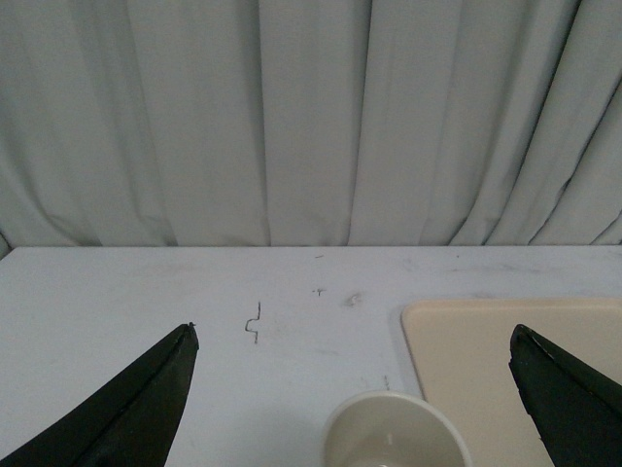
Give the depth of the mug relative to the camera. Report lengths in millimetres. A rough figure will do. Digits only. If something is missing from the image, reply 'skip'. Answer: 303
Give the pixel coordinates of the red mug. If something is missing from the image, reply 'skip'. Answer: skip
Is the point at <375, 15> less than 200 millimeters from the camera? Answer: no
